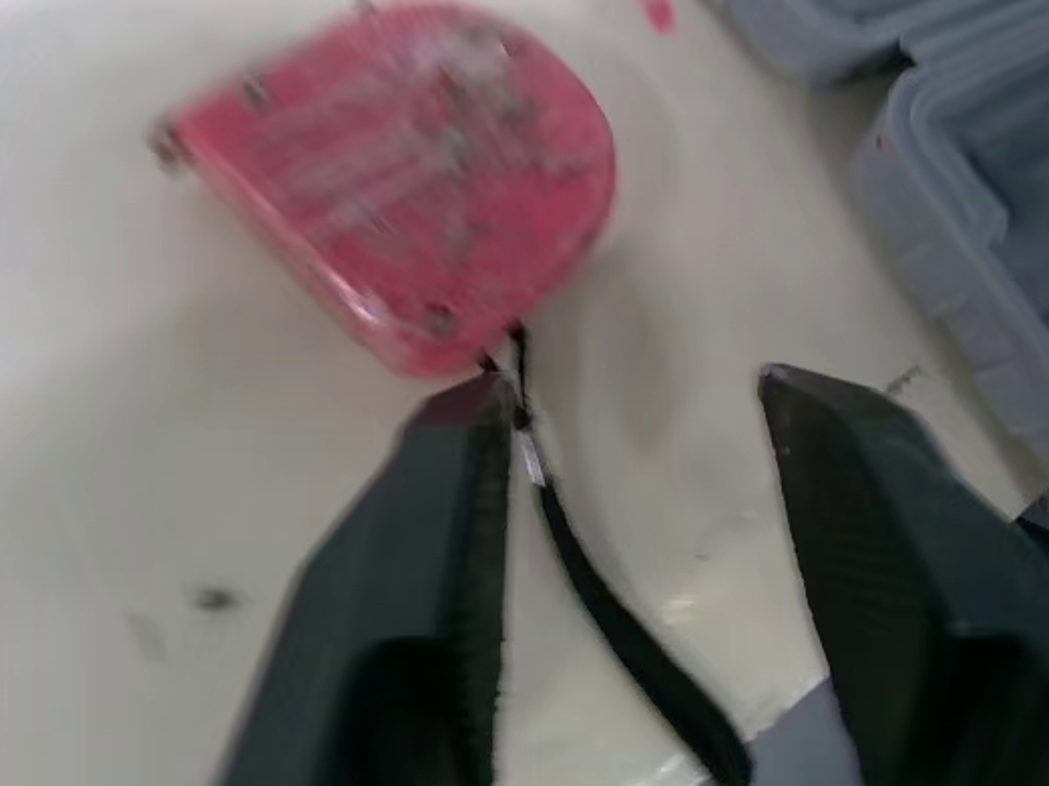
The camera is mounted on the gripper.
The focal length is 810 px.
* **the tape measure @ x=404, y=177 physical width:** 5cm.
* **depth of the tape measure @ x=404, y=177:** 12cm.
